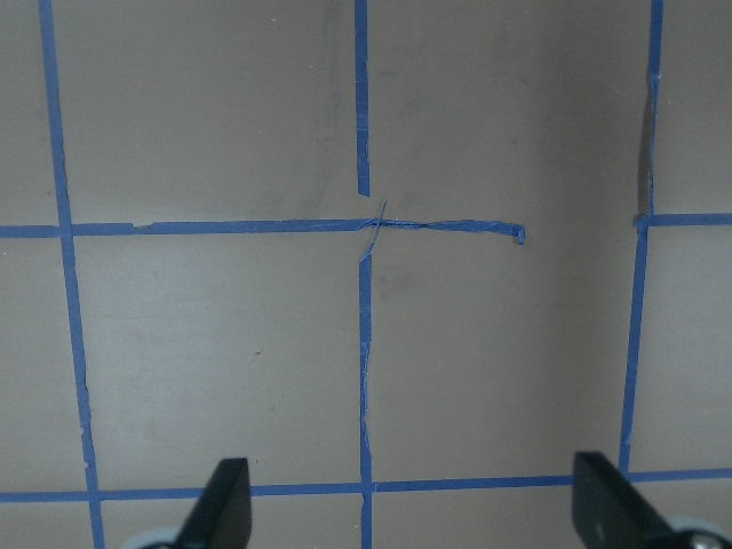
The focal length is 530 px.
The image puts pixel column 475, row 379 at a depth of 46.9 cm.
The camera depth at pixel column 628, row 72 is 42.7 cm.
Straight-line distance, pixel column 475, row 379 to pixel column 90, row 273: 33.9 cm.
